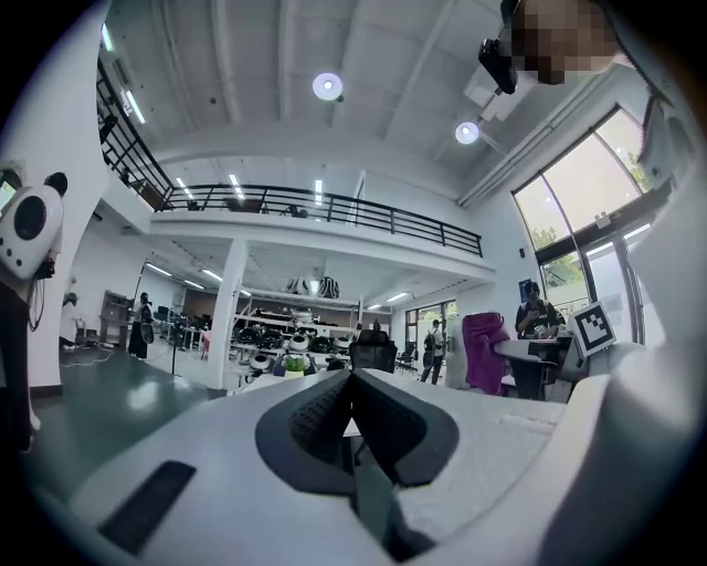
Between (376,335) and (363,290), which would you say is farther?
(363,290)

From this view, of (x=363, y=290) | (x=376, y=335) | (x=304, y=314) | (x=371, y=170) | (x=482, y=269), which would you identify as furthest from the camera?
(x=363, y=290)

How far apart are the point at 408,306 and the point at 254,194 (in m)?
5.680

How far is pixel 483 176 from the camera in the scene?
348.6cm

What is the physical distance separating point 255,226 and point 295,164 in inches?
135.57

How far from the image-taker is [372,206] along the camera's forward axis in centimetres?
326.4

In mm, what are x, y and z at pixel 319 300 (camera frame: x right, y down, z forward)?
(-474, 237, 2511)

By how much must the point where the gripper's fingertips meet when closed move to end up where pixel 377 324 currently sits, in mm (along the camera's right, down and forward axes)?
(431, 612, 2608)

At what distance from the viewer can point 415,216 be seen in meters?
3.393

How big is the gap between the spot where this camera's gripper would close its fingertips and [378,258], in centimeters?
275.3

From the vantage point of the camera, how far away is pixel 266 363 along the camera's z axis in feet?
7.342

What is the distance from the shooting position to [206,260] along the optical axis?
3866mm

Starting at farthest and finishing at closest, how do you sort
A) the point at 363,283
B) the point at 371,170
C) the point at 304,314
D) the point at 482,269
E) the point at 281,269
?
1. the point at 363,283
2. the point at 281,269
3. the point at 371,170
4. the point at 482,269
5. the point at 304,314

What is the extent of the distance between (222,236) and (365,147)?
4.068 meters

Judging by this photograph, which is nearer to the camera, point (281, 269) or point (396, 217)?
point (396, 217)

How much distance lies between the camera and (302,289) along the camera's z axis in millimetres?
2586

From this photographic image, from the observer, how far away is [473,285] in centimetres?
375.1

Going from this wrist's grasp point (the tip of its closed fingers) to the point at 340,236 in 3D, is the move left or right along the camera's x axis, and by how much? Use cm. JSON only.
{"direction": "left", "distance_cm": 17.4}

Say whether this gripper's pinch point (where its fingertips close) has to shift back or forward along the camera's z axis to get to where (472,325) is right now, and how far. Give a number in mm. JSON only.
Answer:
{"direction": "forward", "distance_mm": 134}

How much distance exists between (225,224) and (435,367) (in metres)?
5.676

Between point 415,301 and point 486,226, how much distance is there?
327.0 centimetres

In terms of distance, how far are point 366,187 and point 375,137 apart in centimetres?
199.3

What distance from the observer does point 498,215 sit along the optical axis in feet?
10.444

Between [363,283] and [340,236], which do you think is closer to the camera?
[340,236]

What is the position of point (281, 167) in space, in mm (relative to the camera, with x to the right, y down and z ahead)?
(-2242, -3779, 4503)

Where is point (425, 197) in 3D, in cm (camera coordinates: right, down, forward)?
(194.3, -226.6, 382.7)

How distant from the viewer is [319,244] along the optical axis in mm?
2628
